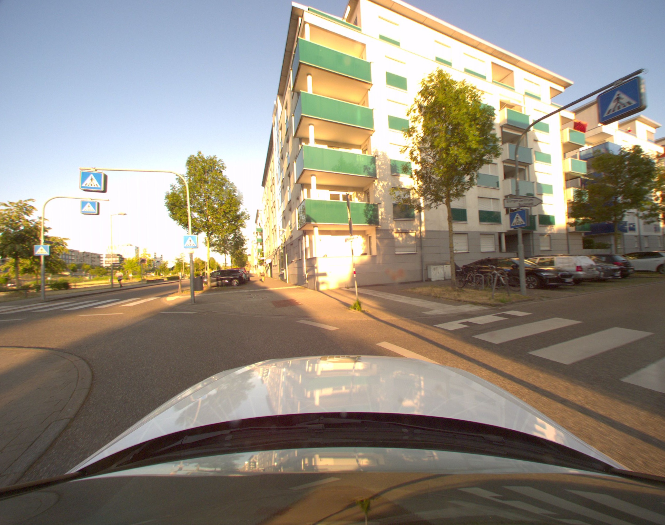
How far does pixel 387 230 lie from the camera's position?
15290 mm

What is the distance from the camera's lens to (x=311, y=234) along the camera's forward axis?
15.0 meters

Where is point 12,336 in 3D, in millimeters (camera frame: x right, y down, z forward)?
(-7965, 1827, 6106)

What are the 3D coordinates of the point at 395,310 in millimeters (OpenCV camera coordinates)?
(1762, 1469, 7524)

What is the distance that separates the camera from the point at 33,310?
1072 centimetres

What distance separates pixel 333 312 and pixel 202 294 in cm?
1043

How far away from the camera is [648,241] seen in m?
30.9

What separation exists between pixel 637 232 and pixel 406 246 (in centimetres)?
3407

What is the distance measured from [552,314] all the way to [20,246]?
27.5 m

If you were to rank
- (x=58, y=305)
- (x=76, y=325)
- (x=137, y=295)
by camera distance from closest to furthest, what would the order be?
1. (x=76, y=325)
2. (x=58, y=305)
3. (x=137, y=295)

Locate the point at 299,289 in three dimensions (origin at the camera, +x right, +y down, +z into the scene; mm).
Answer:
(-2205, 1630, 14488)

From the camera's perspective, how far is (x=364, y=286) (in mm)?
14280

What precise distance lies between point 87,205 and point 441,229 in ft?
74.6

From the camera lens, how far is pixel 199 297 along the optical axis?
13375mm

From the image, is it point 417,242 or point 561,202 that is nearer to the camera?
point 417,242

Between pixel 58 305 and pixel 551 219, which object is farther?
pixel 551 219

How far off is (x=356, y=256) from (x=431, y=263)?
5.66 meters

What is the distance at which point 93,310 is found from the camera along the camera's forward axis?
10348mm

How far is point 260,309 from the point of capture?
8.96m

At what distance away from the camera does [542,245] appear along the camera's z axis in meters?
21.8

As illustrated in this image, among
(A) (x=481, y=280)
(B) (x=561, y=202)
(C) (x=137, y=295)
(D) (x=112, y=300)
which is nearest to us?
(A) (x=481, y=280)

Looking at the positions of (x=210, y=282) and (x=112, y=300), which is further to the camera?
(x=210, y=282)

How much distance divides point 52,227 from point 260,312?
20899mm
